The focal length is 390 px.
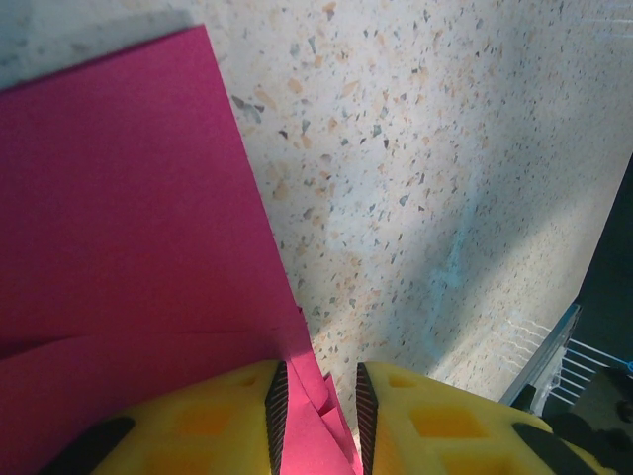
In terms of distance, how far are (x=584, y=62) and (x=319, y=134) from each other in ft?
0.624

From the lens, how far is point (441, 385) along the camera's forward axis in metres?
0.075

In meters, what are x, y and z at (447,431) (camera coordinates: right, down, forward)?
(0.024, 0.035, 0.069)

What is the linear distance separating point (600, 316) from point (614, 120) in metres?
0.379

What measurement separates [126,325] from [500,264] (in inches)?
7.62

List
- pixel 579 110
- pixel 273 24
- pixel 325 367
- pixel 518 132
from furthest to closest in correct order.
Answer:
pixel 579 110
pixel 518 132
pixel 325 367
pixel 273 24

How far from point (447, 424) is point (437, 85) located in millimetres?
83

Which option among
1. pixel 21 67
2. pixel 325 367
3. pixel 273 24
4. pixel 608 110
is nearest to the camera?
pixel 21 67

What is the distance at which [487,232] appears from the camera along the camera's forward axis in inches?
6.77

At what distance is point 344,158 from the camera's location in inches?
3.42

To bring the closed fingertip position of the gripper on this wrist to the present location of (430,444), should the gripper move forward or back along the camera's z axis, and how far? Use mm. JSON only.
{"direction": "back", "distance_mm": 36}

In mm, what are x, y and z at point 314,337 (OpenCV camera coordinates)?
(-1, 27, 102)

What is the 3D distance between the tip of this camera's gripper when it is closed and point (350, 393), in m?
0.041

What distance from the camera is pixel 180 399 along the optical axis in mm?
70

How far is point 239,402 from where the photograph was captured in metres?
0.069

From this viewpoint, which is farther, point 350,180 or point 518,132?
point 518,132

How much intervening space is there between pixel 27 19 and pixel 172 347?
5.1 cm

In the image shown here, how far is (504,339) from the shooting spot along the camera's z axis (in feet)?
0.902

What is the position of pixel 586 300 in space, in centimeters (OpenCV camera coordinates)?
(40.3, 9.5, 56.9)

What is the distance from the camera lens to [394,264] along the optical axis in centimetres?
12.0

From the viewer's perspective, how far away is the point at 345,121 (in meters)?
0.083

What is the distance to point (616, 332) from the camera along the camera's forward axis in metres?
0.552

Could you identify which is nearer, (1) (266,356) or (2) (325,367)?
(1) (266,356)

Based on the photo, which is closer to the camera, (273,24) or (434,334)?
(273,24)

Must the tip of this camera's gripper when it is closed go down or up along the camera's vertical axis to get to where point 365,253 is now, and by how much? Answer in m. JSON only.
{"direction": "up", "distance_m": 0.030}

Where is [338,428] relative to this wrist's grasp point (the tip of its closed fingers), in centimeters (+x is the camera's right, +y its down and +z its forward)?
(0.6, 2.5, 2.4)

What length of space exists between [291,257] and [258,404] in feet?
0.101
